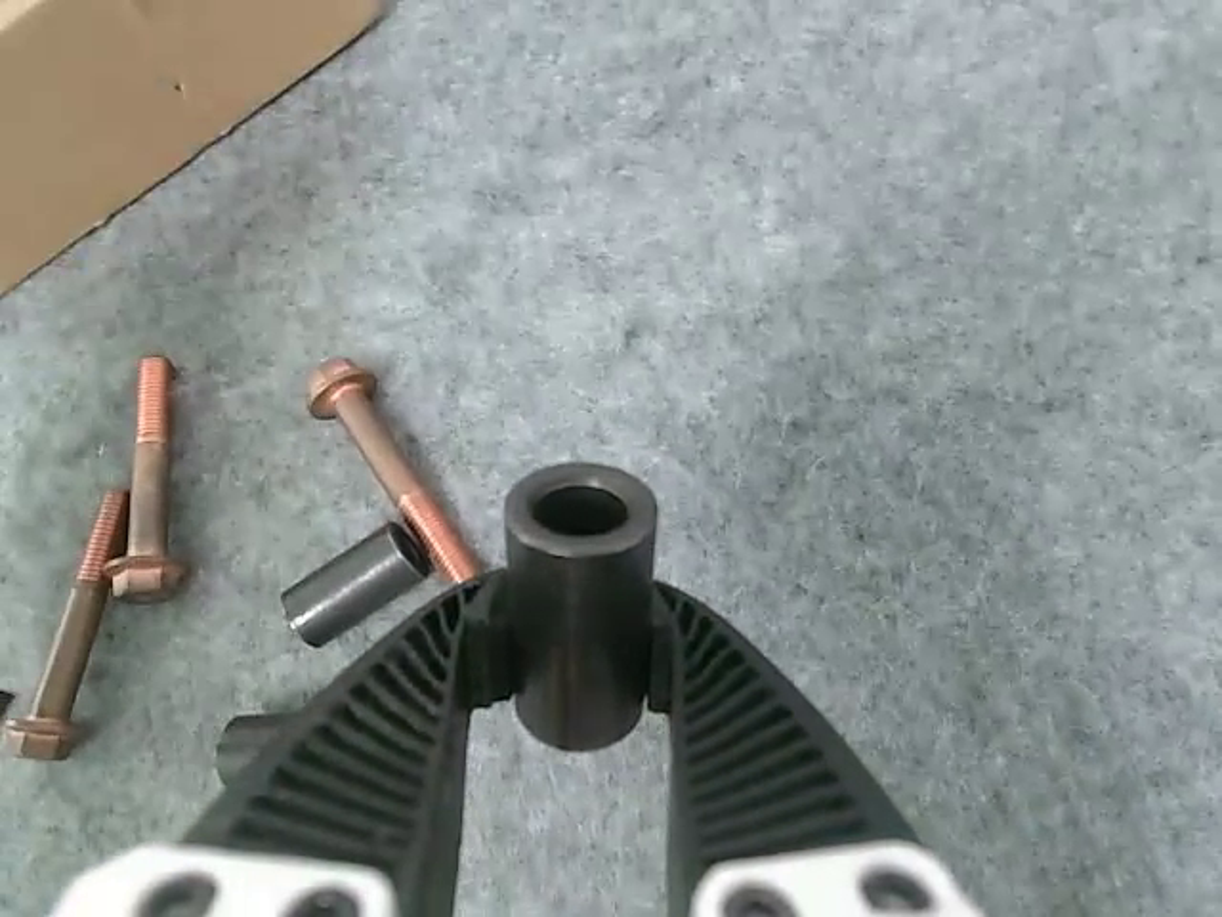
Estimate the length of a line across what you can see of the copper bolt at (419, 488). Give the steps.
Real span: about 7.1 cm
Endpoints: (319, 365), (478, 561)
Apparent span = sqrt((478 - 319)^2 + (561 - 365)^2) = 252 px
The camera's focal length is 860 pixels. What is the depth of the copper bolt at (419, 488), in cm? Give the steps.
Distance = focal length * real span / apparent span = 860 * 7.1 / 252 = 24.2 cm
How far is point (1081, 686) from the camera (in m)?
0.20
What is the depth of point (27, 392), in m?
0.28
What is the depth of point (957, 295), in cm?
23.1
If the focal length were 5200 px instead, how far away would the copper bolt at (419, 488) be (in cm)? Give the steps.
Distance = focal length * real span / apparent span = 5200 * 7.1 / 252 = 146.5 cm
